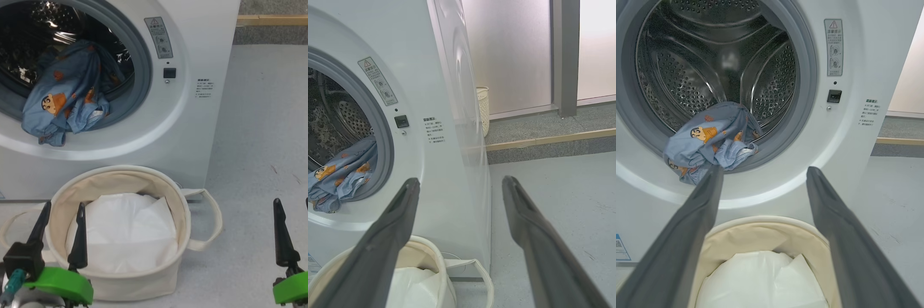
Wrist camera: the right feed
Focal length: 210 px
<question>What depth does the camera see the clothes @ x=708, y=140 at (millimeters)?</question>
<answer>Approximately 378 mm.</answer>
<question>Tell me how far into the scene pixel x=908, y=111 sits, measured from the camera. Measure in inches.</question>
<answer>55.5 in, roughly.</answer>
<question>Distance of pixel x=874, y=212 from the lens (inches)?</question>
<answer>Roughly 32.2 in from the viewpoint.</answer>
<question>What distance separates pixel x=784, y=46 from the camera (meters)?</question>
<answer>That's 0.610 m.</answer>
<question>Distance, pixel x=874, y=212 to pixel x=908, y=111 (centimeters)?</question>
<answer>The distance is about 95.1 cm.</answer>
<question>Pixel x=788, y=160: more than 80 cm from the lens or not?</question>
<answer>no</answer>
